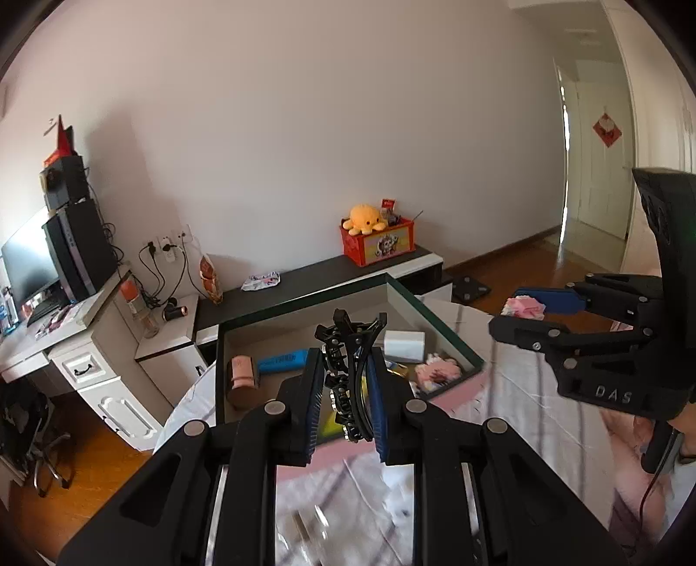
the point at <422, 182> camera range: 57.1 in
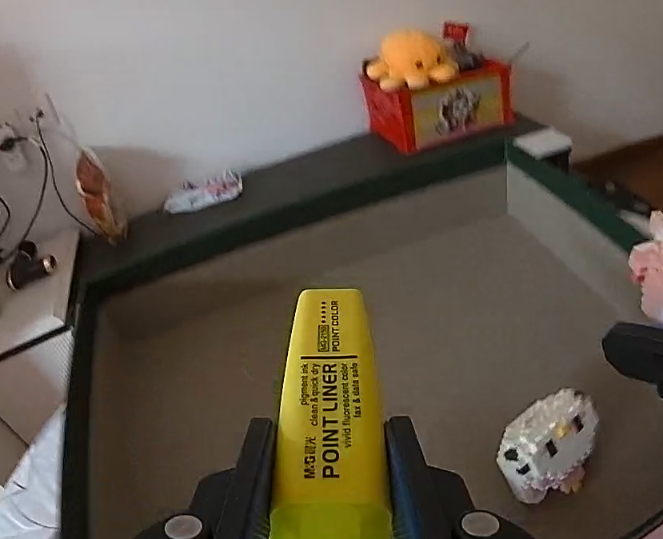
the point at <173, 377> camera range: 10.4 in
